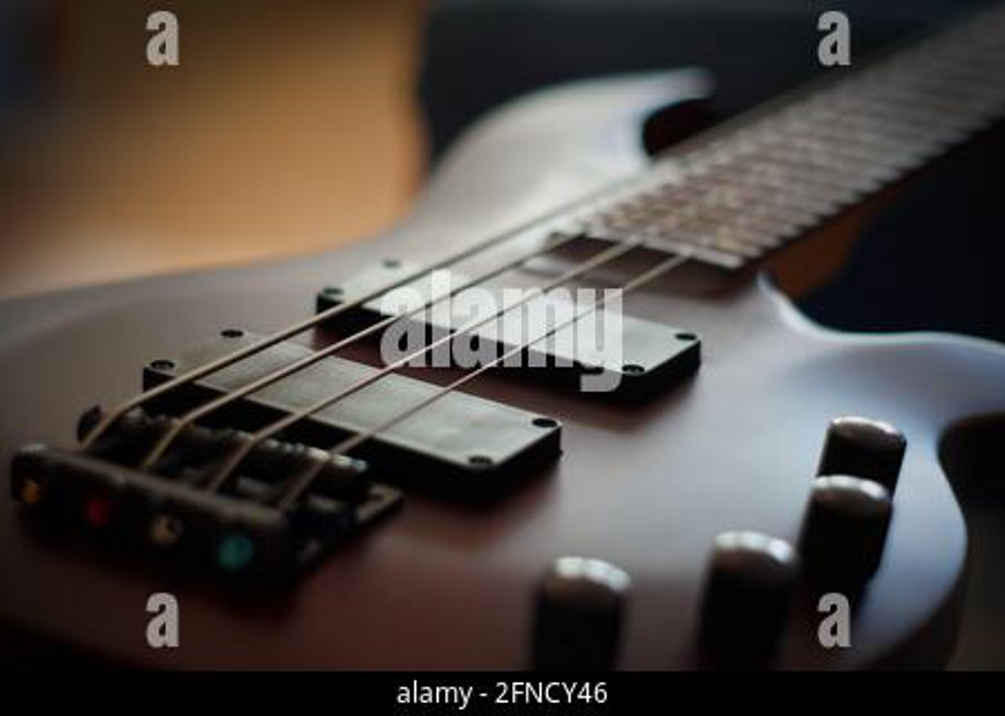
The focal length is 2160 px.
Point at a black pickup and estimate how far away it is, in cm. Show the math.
Location: (392, 455)
Edges: (155, 361), (553, 459)
Size in the image = sqrt((553 - 155)^2 + (459 - 361)^2) = 410 px
Actual size: about 10.6 cm
Depth = focal length * actual size / size in the image = 2160 * 10.6 / 410 = 55.8 cm
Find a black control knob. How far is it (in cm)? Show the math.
Location: (746, 598)
Edges: (733, 665), (762, 535)
Size in the image = sqrt((762 - 733)^2 + (665 - 535)^2) = 133 px
Actual size: about 3.0 cm
Depth = focal length * actual size / size in the image = 2160 * 3.0 / 133 = 48.7 cm
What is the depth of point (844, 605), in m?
0.507
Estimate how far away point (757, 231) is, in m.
0.740
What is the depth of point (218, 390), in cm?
57.5
